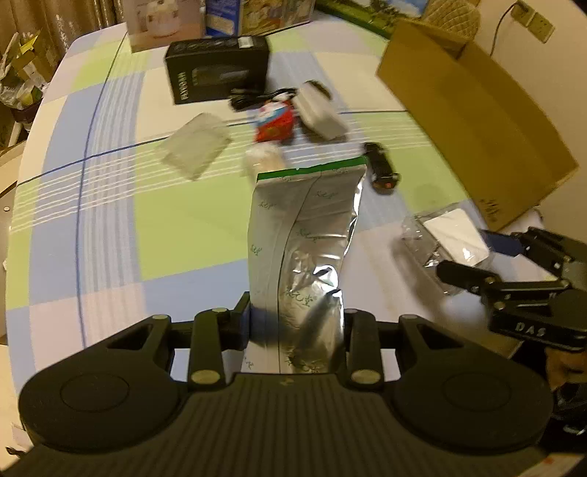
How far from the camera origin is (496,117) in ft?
0.762

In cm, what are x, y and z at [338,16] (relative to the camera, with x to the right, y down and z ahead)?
(12.9, -53.7, 51.4)

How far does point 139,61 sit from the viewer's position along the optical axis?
1.153ft

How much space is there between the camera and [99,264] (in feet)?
0.724

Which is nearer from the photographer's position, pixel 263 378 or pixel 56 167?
pixel 263 378

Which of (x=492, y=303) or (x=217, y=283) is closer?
(x=492, y=303)

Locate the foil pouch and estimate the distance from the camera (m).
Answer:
(304,234), 0.116 m

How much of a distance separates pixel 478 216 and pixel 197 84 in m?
0.411

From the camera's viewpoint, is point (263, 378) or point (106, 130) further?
point (106, 130)

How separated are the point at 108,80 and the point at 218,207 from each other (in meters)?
0.322

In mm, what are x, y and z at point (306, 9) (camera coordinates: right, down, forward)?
(41, -466, 429)

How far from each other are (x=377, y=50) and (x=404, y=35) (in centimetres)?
17.7

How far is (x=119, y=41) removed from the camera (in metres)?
0.376

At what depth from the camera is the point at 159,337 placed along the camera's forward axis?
0.076m

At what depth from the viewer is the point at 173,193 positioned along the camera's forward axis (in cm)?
26.5

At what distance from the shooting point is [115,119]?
29.5 centimetres

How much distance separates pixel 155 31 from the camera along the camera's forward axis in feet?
1.110

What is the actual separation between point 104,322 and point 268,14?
0.521 meters
